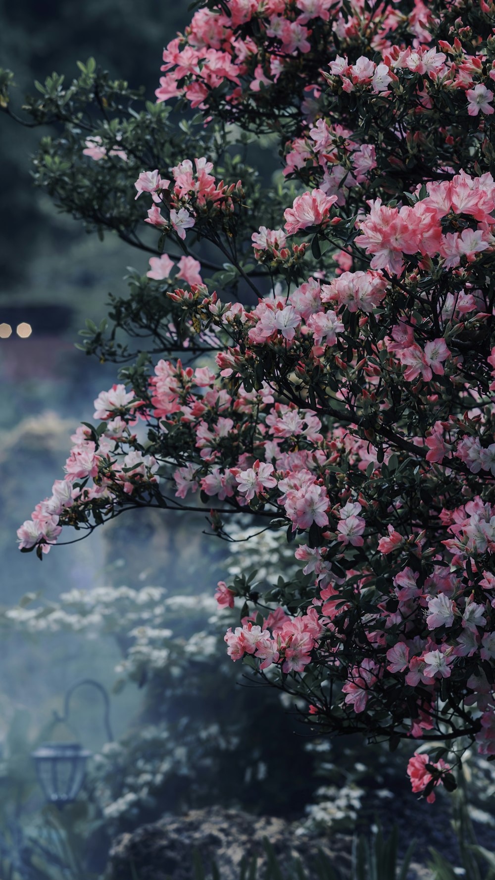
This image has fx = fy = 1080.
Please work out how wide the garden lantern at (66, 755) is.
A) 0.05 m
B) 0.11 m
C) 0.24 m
B

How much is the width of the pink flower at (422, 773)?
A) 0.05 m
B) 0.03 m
A

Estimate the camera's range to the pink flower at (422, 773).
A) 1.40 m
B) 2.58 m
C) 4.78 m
A

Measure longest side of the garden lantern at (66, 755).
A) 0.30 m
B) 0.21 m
A

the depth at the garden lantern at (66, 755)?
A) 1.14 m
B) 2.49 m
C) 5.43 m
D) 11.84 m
B

